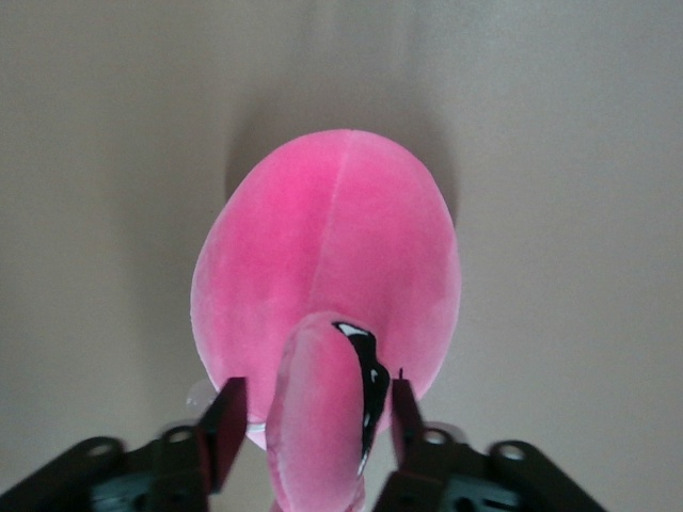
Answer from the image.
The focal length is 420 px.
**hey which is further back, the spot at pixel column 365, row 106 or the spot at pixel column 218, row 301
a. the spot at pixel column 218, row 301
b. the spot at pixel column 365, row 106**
b.

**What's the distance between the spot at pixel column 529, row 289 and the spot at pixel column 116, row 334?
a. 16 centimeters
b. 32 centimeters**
b.

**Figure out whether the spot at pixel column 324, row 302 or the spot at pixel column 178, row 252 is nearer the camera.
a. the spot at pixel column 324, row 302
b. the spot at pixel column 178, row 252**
a.

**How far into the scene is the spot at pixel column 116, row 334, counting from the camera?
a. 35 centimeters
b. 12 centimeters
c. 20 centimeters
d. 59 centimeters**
a.

